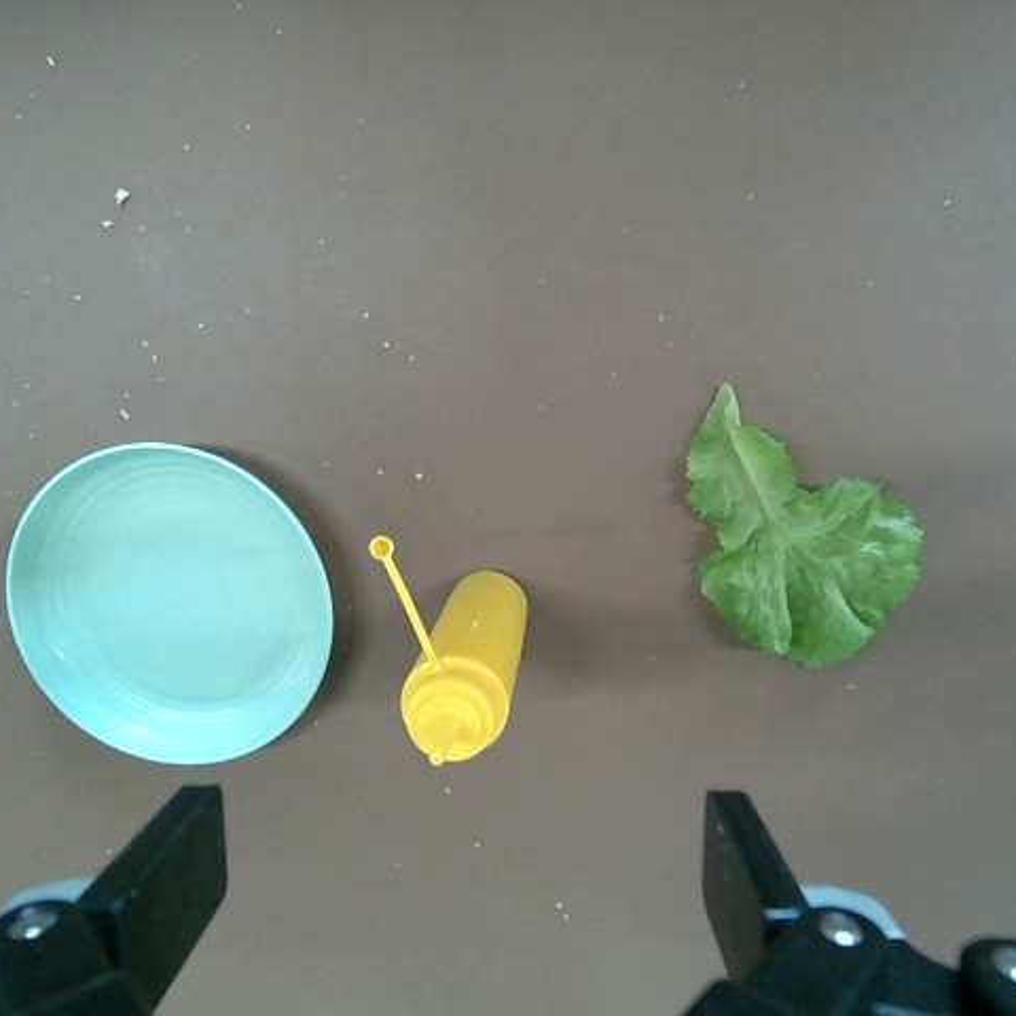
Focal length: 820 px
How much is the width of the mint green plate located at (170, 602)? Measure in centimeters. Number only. 19.5
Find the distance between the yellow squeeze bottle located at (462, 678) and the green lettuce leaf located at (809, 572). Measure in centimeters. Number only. 22.5
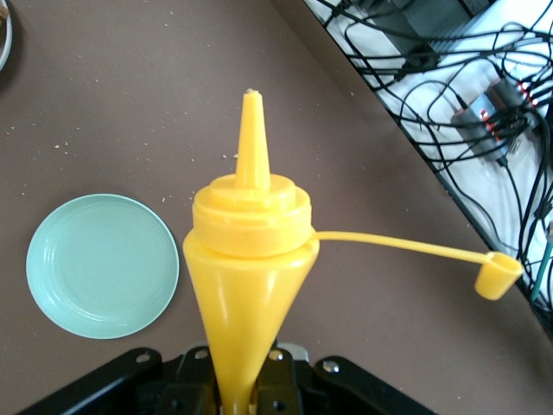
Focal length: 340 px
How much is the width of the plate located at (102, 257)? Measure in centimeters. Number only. 19.5
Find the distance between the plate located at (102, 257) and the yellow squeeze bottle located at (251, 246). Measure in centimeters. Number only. 44.2
